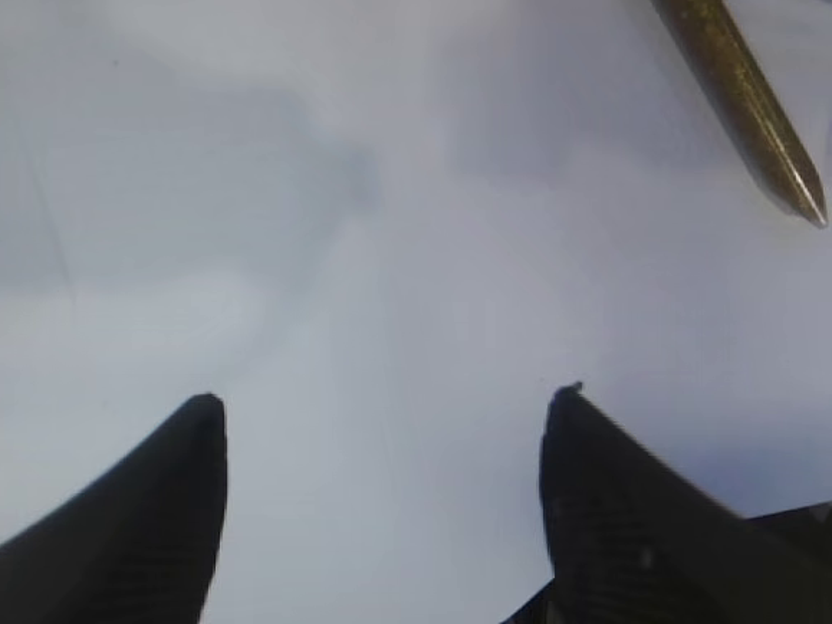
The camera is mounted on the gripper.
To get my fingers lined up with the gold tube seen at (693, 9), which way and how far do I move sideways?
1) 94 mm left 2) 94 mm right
2)
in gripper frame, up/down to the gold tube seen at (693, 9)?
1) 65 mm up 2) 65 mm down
1)
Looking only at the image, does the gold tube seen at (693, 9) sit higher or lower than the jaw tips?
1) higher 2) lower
1)
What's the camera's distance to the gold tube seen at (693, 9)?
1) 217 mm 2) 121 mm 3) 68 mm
1)
